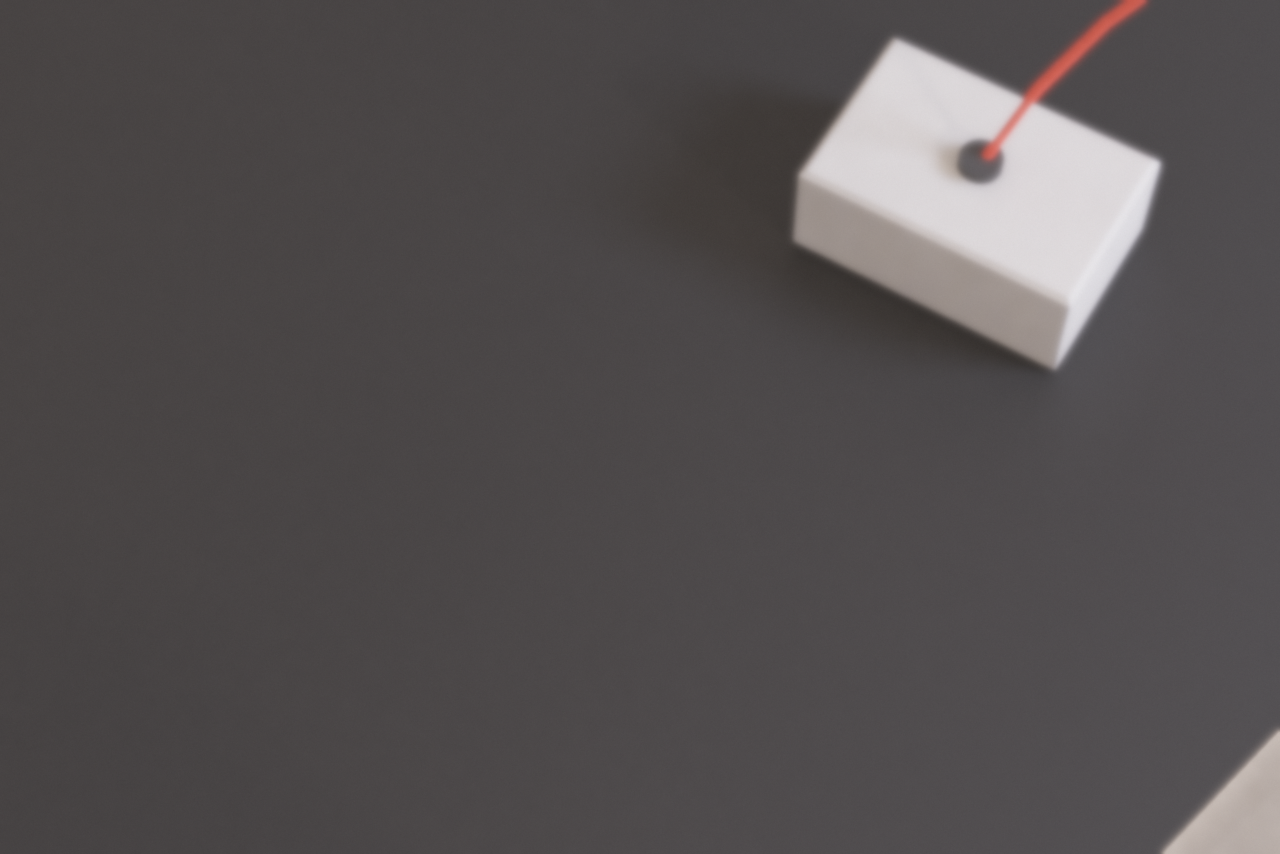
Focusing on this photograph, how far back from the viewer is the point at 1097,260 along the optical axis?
90.1 centimetres

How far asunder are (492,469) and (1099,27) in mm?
250

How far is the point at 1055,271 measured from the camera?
2.943 ft

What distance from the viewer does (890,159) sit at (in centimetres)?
92.0

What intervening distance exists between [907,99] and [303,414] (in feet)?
0.775

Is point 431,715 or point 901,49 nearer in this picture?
point 431,715

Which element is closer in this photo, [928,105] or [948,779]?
[948,779]

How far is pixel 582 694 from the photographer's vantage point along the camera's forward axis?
872mm

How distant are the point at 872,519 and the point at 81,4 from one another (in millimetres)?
363

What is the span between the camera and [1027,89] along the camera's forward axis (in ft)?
3.244

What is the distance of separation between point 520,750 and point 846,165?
0.752ft

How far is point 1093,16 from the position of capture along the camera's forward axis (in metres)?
1.005

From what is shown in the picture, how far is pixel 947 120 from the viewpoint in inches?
36.51

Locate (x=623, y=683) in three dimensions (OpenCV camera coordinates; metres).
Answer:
(-0.005, 0.084, 0.874)

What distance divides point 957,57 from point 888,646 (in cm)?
24.2

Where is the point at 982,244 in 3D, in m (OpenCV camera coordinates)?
(0.115, -0.061, 0.902)

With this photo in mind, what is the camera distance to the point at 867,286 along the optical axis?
948 mm

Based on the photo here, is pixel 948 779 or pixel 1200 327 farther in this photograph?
pixel 1200 327

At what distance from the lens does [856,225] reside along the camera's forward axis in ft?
3.033

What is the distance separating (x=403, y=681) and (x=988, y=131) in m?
0.275

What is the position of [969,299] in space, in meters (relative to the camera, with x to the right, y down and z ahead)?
(0.113, -0.044, 0.922)
